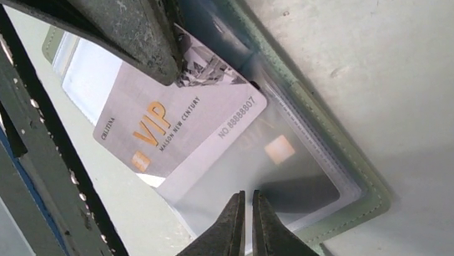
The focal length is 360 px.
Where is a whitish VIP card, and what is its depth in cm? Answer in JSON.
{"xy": [168, 127], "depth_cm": 15.6}
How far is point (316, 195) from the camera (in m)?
0.141
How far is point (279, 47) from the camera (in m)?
0.129
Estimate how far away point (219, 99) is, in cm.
13.9
